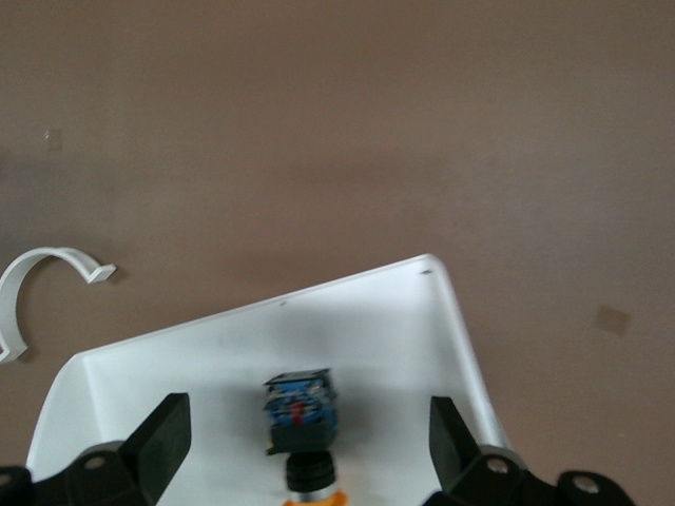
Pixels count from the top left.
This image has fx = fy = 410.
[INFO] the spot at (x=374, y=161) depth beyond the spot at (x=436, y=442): 315 millimetres
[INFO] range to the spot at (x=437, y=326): 241 millimetres
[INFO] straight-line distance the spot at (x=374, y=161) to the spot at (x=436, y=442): 356 millimetres
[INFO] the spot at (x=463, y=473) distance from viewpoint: 104 millimetres
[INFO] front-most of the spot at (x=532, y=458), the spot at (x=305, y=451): the spot at (x=305, y=451)
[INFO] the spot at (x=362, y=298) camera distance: 253 millimetres
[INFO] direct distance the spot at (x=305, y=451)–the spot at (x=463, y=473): 149 millimetres
